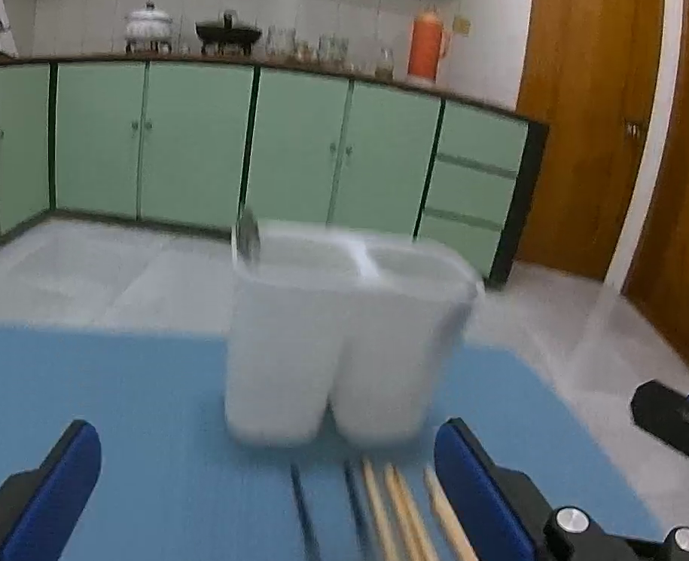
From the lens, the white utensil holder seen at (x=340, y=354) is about 10.8 inches away.
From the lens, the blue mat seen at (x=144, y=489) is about 9.0 inches away.
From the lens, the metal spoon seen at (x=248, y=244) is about 10.5 inches away.
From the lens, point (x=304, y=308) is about 9.5 inches away.
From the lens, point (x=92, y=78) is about 65.1 inches away.
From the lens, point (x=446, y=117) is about 68.4 inches away.
